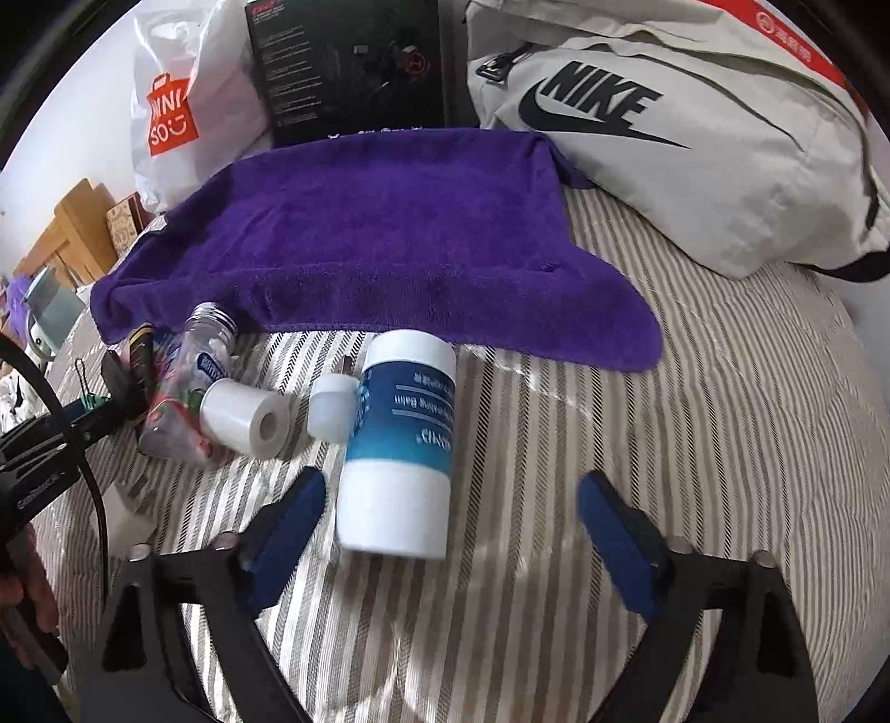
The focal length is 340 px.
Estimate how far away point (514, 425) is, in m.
0.134
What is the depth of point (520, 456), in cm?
12.7
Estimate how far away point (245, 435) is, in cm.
11.1
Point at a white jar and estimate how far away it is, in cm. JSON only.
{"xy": [398, 456], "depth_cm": 9.6}
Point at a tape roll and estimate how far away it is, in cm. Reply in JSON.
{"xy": [248, 417], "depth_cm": 11.2}
